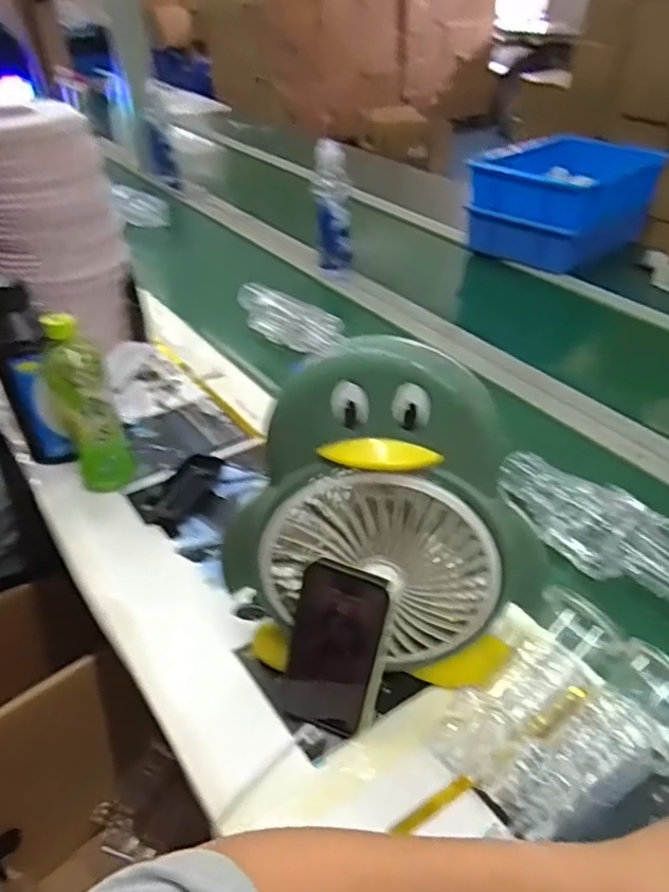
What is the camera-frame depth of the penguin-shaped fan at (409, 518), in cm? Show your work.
Opposite edges: (382, 334), (384, 670)
Actual span across the line of sight ≈ 26.2 cm
Span in pixels = √((384 − 382)² + (670 − 334)²) = 336 px
Focal length ≈ 660 px
Distance = focal length × actual span / span in pixels = 660 × 26.2 / 336 = 51.5 cm
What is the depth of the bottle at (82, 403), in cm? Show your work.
Opposite edges: (55, 312), (112, 493)
Actual span across the line of sight ≈ 21.4 cm
Span in pixels = √((112 − 55)² + (493 − 312)²) = 190 px
Distance = focal length × actual span / span in pixels = 660 × 21.4 / 190 = 74.3 cm
